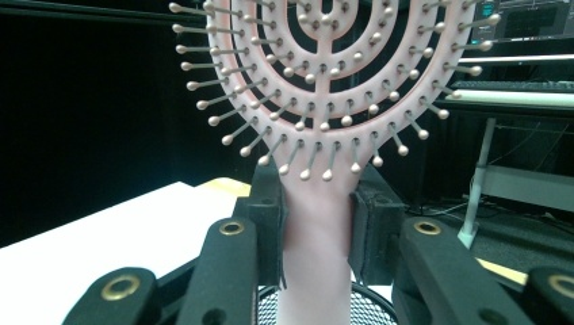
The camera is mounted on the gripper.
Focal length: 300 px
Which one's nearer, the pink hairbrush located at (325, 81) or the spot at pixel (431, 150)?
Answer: pink hairbrush located at (325, 81)
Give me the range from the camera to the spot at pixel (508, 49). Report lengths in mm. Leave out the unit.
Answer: 1152
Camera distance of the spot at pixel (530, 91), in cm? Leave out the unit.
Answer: 102.3
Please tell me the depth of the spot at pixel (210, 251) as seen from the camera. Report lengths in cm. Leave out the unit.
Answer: 6.1
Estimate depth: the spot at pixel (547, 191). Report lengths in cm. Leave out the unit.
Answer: 124.4
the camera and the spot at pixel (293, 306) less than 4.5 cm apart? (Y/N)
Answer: N
